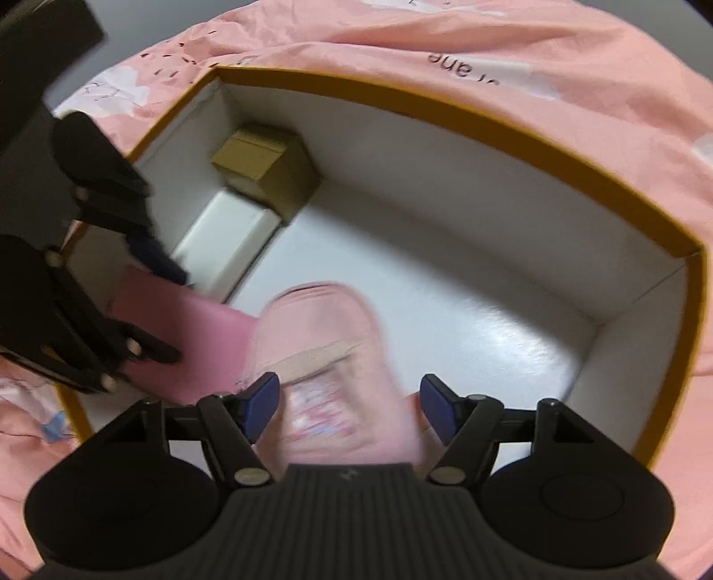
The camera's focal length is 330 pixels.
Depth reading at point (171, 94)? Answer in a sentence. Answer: The camera depth at point (171, 94) is 33.0 centimeters.
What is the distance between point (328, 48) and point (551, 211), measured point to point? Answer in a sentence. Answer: The direct distance between point (328, 48) and point (551, 211) works out to 28.9 centimeters.
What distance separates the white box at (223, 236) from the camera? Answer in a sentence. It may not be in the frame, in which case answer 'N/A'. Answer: The distance between the lens and the white box at (223, 236) is 22.4 centimeters.
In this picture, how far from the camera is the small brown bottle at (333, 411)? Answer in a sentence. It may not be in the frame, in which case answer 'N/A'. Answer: N/A
